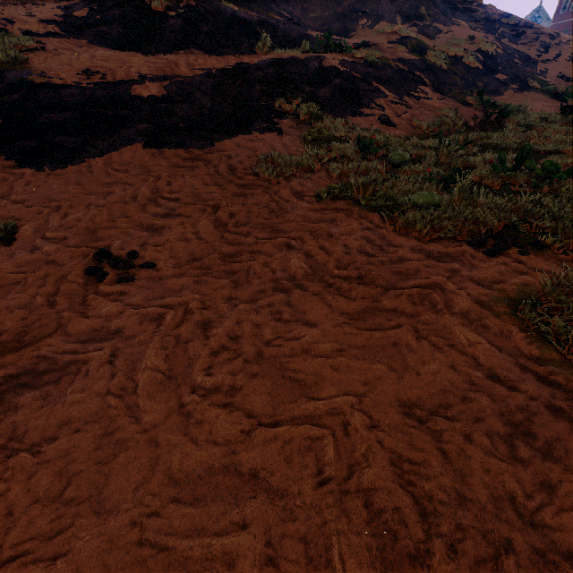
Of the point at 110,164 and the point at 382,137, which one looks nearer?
the point at 110,164

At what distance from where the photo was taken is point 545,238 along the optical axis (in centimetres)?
275

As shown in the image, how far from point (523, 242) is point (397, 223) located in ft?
3.79

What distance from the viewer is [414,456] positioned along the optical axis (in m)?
1.27

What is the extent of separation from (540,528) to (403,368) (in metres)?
0.79

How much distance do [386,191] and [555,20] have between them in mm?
52719

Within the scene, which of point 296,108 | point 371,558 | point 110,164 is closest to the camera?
point 371,558

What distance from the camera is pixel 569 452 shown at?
127 cm

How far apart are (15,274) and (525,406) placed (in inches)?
152

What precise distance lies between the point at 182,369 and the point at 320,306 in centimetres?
103

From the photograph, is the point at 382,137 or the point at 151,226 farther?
the point at 382,137

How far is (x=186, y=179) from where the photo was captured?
4.38m

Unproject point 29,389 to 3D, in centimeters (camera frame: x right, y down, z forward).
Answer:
(-149, 60, 166)

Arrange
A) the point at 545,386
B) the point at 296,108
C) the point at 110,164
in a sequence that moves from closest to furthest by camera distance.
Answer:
1. the point at 545,386
2. the point at 110,164
3. the point at 296,108

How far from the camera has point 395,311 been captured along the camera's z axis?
208 centimetres

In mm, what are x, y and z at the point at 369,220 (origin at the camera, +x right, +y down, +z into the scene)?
(960, -763, 3320)

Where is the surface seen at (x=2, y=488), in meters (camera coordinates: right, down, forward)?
(-1.22, 0.87, 1.23)

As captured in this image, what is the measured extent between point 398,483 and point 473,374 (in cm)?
77

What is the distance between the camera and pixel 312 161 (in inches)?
189

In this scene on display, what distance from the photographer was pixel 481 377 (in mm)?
1585

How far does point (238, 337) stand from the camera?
6.30ft

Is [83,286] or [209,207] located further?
[209,207]

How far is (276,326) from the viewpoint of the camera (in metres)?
1.97
